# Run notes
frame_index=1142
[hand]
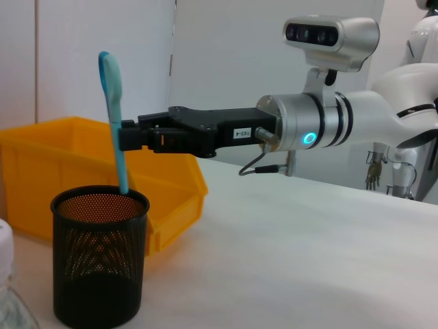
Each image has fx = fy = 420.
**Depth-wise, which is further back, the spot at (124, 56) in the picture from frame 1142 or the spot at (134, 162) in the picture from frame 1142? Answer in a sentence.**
It's the spot at (124, 56) in the picture from frame 1142.

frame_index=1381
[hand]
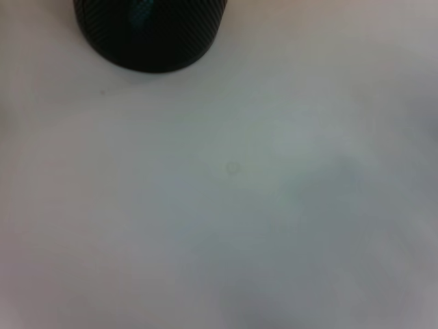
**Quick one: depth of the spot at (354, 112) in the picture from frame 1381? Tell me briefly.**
Somewhere near 23.9 cm.

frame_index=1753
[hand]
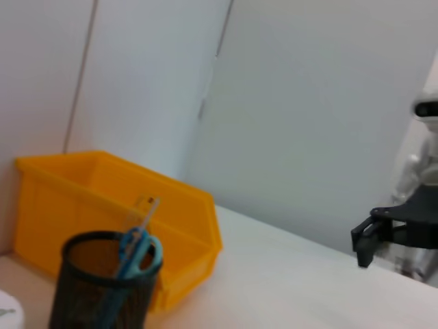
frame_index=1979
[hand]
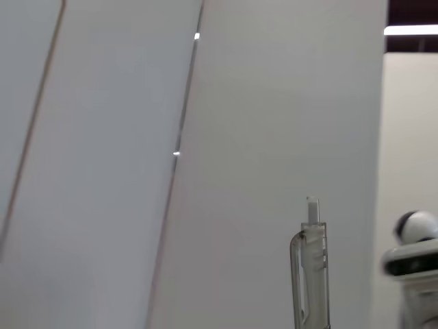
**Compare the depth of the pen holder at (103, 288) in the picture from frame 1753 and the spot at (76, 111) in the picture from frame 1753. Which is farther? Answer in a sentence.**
That would be the spot at (76, 111) in the picture from frame 1753.

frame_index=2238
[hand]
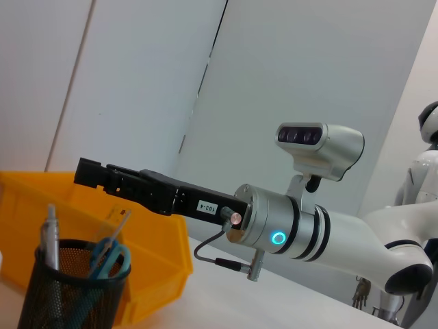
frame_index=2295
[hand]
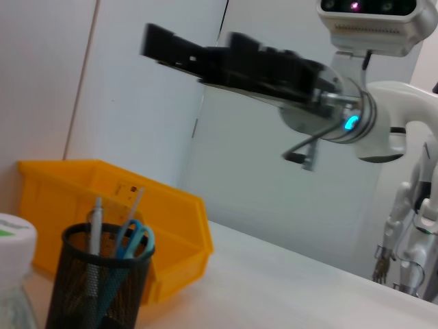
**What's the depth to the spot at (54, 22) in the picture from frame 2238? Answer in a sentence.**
It's about 48.4 cm away.

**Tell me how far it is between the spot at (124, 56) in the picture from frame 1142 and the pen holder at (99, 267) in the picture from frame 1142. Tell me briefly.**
Approximately 44.4 cm.

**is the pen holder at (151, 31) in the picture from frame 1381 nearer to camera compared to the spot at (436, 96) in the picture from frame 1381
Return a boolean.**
true

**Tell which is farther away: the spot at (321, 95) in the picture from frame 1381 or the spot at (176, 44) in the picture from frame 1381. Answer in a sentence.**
I think the spot at (321, 95) in the picture from frame 1381.

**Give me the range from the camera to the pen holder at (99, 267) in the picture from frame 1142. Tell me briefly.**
About 34.5 cm.

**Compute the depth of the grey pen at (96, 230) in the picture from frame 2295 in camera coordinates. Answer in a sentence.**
Its depth is about 38.9 cm.

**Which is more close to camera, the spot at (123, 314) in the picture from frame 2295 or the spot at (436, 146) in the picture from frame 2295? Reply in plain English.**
Going with the spot at (123, 314) in the picture from frame 2295.

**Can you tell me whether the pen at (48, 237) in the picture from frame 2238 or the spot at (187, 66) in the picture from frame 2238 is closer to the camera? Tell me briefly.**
the pen at (48, 237) in the picture from frame 2238

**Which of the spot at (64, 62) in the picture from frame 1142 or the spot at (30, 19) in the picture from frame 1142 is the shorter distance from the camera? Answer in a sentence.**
That would be the spot at (30, 19) in the picture from frame 1142.

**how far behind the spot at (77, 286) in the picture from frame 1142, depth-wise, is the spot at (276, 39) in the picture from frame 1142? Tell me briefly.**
Looks like 44.8 cm.

